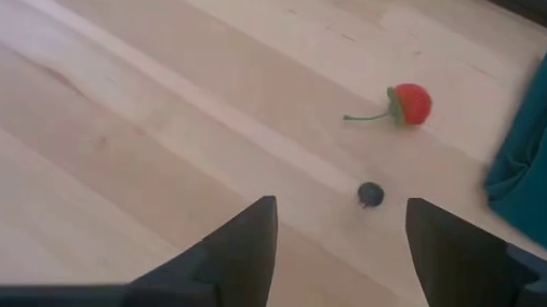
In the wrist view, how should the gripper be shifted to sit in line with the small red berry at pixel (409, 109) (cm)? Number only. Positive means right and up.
[+5, +1]

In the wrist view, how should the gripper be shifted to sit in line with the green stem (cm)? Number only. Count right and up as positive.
[+1, +0]

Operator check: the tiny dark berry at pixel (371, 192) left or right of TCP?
right

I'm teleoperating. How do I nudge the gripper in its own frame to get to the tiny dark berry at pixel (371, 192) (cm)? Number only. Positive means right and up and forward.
[+2, -4, +9]

